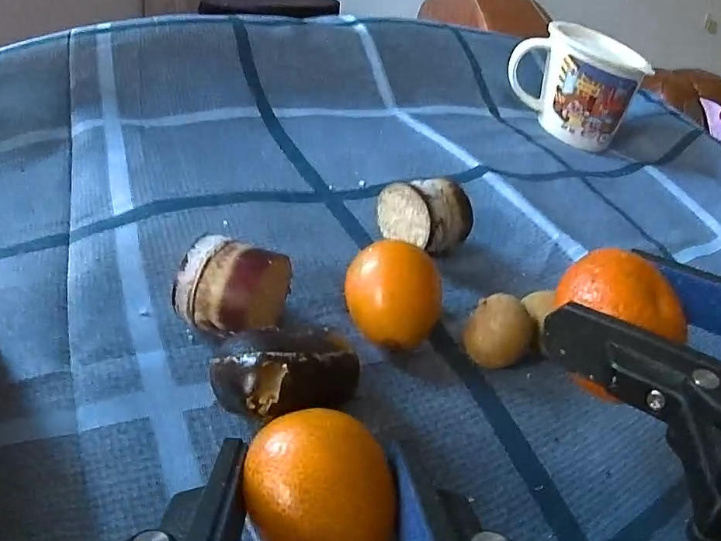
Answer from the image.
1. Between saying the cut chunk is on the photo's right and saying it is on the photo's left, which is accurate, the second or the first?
the second
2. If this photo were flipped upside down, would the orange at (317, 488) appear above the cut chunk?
yes
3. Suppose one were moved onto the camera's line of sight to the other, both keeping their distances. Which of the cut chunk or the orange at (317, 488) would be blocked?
the cut chunk
